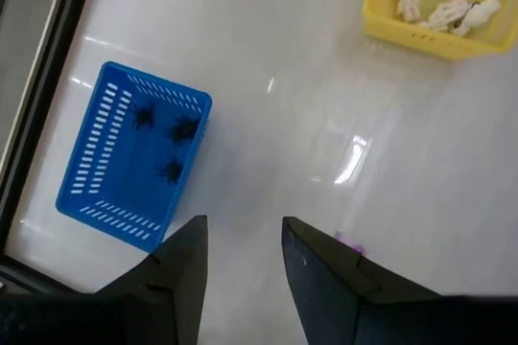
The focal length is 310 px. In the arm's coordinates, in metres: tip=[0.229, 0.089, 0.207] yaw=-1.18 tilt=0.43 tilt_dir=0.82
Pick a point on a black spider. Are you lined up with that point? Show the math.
Black spider: pixel (181, 133)
Spot straight below the gripper: (268, 203)
Error right in the picture: about -0.089 m
Error up in the picture: about 0.073 m
Picture right, in the arm's axes = (cos(yaw), sin(yaw)) = (cos(-1.18), sin(-1.18)) = (0.381, -0.925)
Picture up, in the arm's axes = (-sin(yaw), cos(yaw)) = (0.925, 0.381)
Move = error right * picture right + error up * picture up = -0.089 * (0.381, -0.925) + 0.073 * (0.925, 0.381) = (0.034, 0.110) m
New position = tip + move = (0.229, 0.089) + (0.034, 0.110) = (0.263, 0.199) m
Distance to move = sqrt(0.034^2 + 0.110^2) = 0.115 m
Lined up (within 0.02 m)? 0.115 >= 0.02, so no
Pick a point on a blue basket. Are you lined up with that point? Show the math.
Blue basket: pixel (143, 127)
Spot straight below the gripper: (268, 203)
Error right in the picture: about -0.132 m
Error up in the picture: about 0.081 m
Picture right, in the arm's axes = (cos(yaw), sin(yaw)) = (cos(-1.18), sin(-1.18)) = (0.381, -0.925)
Picture up, in the arm's axes = (-sin(yaw), cos(yaw)) = (0.925, 0.381)
Move = error right * picture right + error up * picture up = -0.132 * (0.381, -0.925) + 0.081 * (0.925, 0.381) = (0.025, 0.153) m
New position = tip + move = (0.229, 0.089) + (0.025, 0.153) = (0.254, 0.242) m
Distance to move = sqrt(0.025^2 + 0.153^2) = 0.155 m
Lined up (within 0.02 m)? 0.155 >= 0.02, so no
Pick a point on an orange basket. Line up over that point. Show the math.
Orange basket: pixel (490, 38)
Spot straight below the gripper: (268, 203)
Error right in the picture: about 0.182 m
Error up in the picture: about 0.136 m
Picture right, in the arm's axes = (cos(yaw), sin(yaw)) = (cos(-1.18), sin(-1.18)) = (0.381, -0.925)
Picture up, in the arm's axes = (-sin(yaw), cos(yaw)) = (0.925, 0.381)
Move = error right * picture right + error up * picture up = 0.182 * (0.381, -0.925) + 0.136 * (0.925, 0.381) = (0.195, -0.117) m
New position = tip + move = (0.229, 0.089) + (0.195, -0.117) = (0.424, -0.028) m
Distance to move = sqrt(0.195^2 + (-0.117)^2) = 0.227 m
Already lined up (within 0.02 m)? 0.227 >= 0.02, so no
